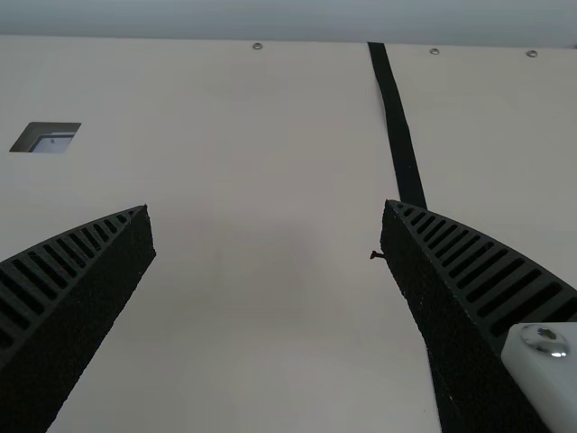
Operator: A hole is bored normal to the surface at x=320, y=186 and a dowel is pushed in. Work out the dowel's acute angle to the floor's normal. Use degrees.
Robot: ~0°
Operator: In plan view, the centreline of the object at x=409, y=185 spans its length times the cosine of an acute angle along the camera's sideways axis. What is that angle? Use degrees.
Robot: ~89°
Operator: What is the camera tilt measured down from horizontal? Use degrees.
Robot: ~54°
